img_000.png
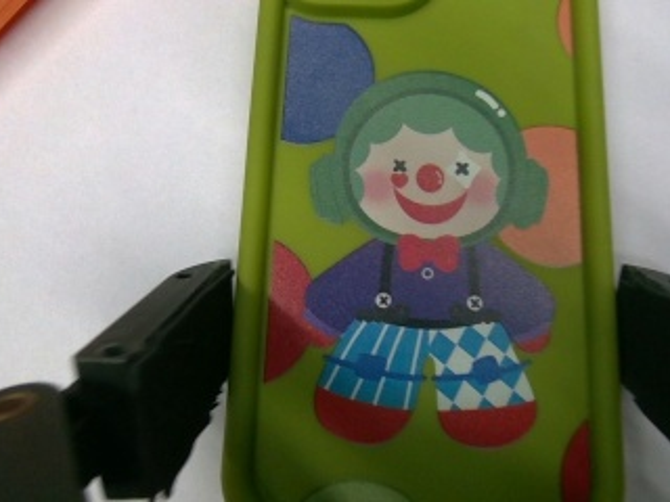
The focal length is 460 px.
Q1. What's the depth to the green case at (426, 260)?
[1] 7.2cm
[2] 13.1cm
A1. [1]

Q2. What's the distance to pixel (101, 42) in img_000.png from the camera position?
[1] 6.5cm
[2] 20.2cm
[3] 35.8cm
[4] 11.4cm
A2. [4]

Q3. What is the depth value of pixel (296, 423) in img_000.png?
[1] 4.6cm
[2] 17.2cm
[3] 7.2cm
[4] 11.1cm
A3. [3]

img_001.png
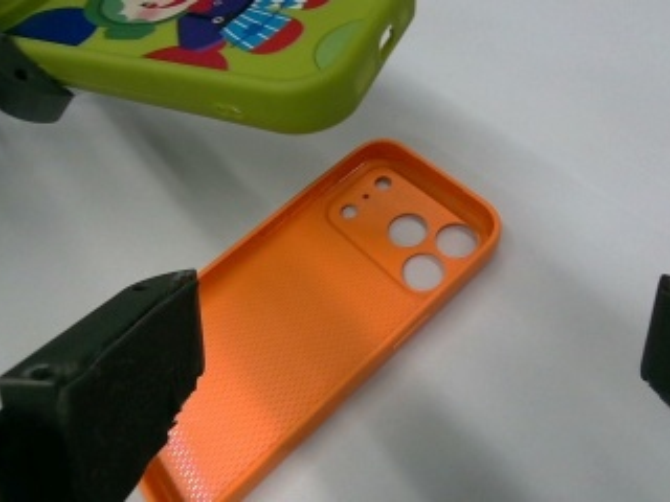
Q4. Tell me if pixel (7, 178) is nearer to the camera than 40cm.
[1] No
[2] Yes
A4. [2]

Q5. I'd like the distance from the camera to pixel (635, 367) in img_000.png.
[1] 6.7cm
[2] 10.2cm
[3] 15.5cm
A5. [1]

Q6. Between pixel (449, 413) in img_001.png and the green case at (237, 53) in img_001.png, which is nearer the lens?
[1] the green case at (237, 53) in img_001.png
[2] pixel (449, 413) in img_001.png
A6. [1]

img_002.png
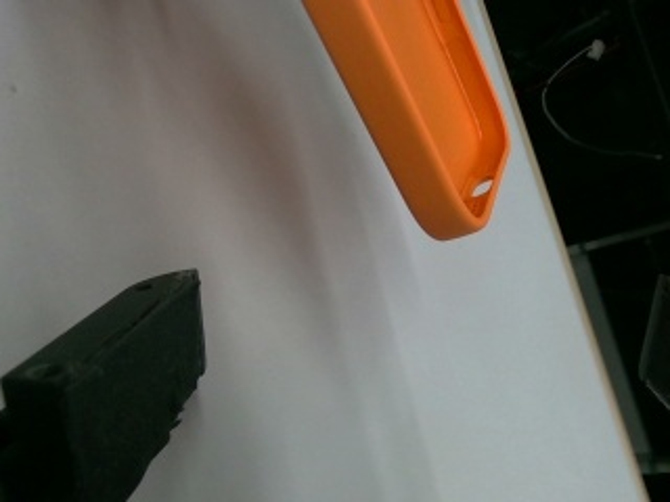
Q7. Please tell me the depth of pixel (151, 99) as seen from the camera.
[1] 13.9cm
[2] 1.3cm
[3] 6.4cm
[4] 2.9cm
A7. [1]

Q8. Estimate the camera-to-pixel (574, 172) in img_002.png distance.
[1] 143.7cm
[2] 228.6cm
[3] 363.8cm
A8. [1]

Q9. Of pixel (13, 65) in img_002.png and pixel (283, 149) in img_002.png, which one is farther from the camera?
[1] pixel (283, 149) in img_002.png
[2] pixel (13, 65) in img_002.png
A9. [1]

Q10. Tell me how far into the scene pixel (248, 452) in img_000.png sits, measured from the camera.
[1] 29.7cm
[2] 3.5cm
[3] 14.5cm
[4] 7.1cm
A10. [4]

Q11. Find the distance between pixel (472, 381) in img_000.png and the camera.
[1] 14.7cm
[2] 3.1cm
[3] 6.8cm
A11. [3]

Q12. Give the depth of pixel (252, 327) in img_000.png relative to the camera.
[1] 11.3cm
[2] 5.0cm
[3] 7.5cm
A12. [3]

